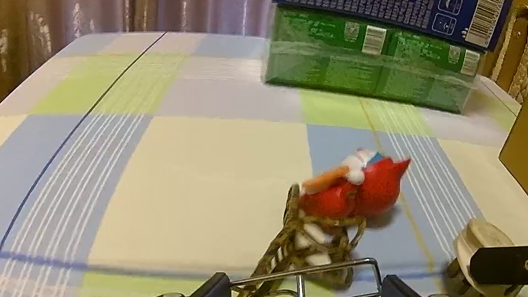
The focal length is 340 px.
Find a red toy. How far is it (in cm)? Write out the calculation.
Position in the image: (362, 186)
Endpoints: (347, 216), (361, 148)
Span in pixels = sqrt((361 - 347)**2 + (216 - 148)**2) = 69 px
Real span ~ 4.7 cm
Distance = focal length * real span / span in pixels = 340 * 4.7 / 69 = 23.2 cm
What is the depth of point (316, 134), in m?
0.316
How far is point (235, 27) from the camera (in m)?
1.219
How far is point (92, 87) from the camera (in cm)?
32.0
